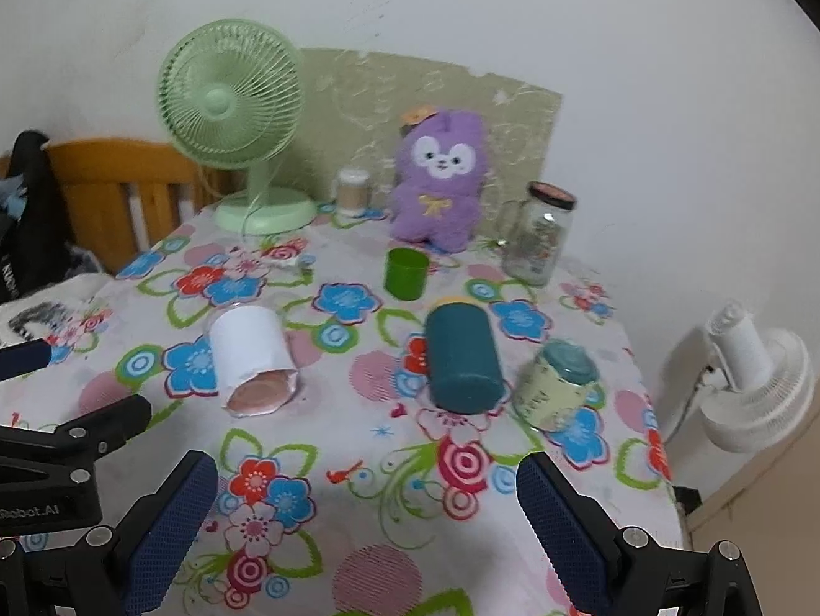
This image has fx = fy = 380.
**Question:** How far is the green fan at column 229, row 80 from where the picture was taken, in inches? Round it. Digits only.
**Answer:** 14

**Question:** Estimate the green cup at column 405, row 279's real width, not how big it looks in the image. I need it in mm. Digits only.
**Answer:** 48

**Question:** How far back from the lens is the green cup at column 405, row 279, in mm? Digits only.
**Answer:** 437

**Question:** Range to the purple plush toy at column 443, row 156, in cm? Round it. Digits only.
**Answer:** 50

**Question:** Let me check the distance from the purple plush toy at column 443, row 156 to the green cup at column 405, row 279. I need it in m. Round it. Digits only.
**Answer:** 0.22

